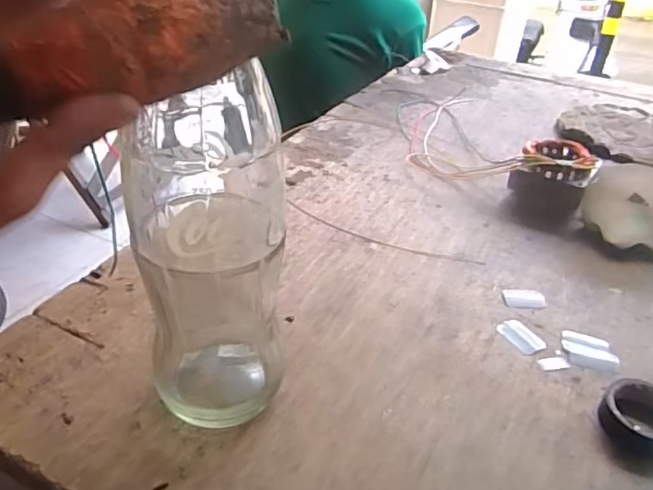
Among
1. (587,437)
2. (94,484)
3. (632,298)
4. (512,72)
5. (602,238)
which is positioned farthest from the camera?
(512,72)

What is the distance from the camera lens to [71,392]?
1.168ft

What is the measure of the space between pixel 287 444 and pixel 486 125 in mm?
568

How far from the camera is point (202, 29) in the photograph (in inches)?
7.36

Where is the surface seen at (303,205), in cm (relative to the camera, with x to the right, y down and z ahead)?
(-2.4, -4.0, 56.5)

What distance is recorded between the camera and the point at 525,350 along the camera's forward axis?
41.0cm

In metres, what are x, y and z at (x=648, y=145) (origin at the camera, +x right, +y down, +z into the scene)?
(0.415, -0.128, 0.723)

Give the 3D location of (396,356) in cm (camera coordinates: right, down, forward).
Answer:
(5.0, 7.9, 39.7)

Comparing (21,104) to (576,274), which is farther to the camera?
(576,274)

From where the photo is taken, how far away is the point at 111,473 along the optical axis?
0.311m

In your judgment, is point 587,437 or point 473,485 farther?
point 587,437

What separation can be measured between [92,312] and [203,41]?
291 millimetres

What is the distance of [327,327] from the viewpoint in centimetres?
41.7

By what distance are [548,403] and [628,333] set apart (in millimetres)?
113

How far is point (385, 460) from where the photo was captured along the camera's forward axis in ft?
1.069

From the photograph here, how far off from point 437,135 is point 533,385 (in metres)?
0.415

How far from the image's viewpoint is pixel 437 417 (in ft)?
1.165

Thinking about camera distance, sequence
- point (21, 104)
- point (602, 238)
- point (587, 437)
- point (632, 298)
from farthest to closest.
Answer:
point (602, 238)
point (632, 298)
point (587, 437)
point (21, 104)

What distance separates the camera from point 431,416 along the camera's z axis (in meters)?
0.356

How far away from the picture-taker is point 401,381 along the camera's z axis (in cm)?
37.7

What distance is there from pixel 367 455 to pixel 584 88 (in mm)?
815

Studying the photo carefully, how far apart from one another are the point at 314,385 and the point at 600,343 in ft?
0.719

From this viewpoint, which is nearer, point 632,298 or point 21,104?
point 21,104
